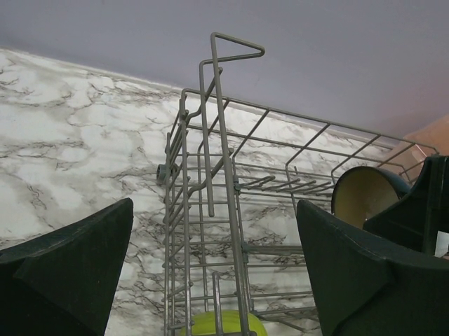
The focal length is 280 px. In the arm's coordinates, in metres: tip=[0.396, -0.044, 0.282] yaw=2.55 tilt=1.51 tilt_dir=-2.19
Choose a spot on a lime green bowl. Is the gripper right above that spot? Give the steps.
Lime green bowl: at (205, 320)
Where the gripper would land: (143, 299)
Offset right in the picture ~ 0.056 m
Offset up in the picture ~ -0.031 m
Picture right, in the arm's axes = (cos(yaw), sin(yaw)) = (cos(2.55), sin(2.55)) = (-0.830, 0.558)
Picture up, in the arm's axes = (-sin(yaw), cos(yaw)) = (-0.558, -0.830)
Move = offset right * picture right + offset up * picture up = 0.056 * (-0.830, 0.558) + (-0.031) * (-0.558, -0.830) = (-0.029, 0.057) m
New position = tip + move = (0.396, -0.044) + (-0.029, 0.057) = (0.367, 0.013) m
Distance to move = sqrt((-0.029)**2 + 0.057**2) = 0.064 m
Lined up (within 0.02 m)? 0.064 >= 0.02, so no
